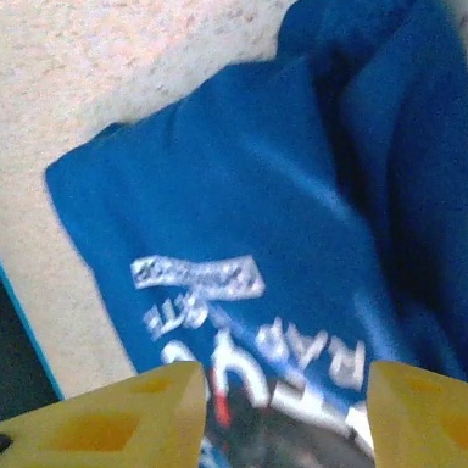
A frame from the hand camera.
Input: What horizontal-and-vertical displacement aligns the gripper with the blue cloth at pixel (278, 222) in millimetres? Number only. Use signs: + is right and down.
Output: [-2, -9]
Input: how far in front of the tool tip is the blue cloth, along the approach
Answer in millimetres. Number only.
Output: 50
